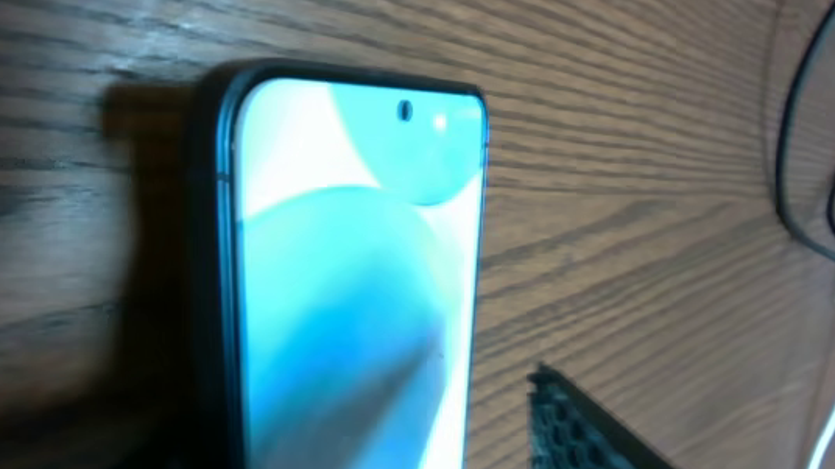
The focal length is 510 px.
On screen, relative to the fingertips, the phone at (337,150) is higher.
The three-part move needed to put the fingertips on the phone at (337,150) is 0.6cm to the left, 4.5cm up and 1.0cm forward.
